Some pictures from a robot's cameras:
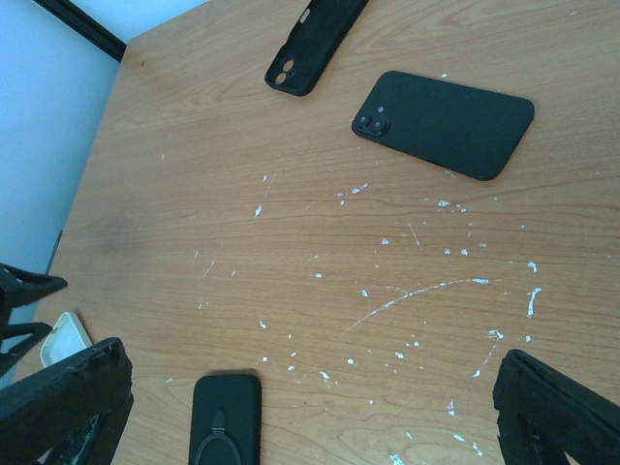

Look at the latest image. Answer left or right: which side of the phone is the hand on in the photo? left
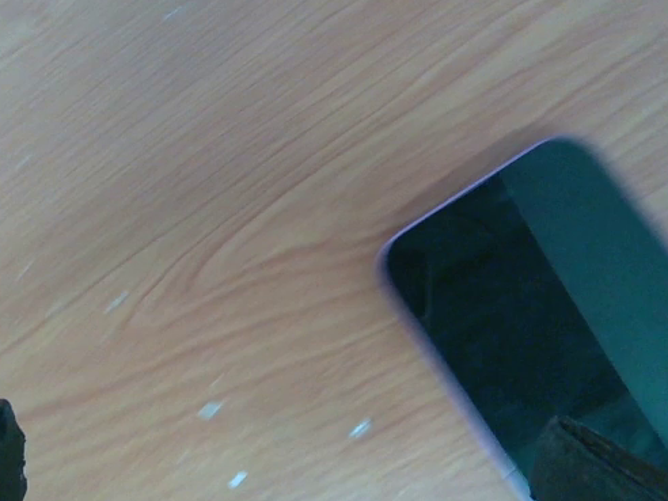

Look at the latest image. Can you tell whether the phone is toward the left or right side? right
